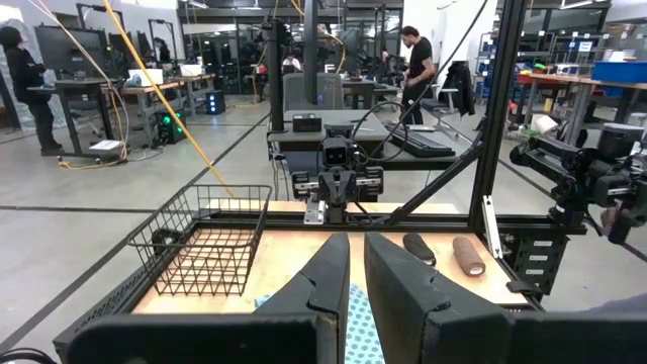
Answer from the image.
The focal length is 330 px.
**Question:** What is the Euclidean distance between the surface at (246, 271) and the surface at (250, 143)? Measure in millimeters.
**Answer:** 3974 millimeters

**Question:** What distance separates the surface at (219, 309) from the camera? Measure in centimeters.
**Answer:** 58.2 centimeters

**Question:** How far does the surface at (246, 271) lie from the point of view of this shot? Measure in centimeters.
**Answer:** 67.9 centimeters

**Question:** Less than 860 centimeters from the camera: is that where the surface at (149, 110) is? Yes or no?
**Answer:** Yes

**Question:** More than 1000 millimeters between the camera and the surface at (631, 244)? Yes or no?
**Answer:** Yes

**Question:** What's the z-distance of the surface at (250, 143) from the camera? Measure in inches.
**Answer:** 176.5 inches

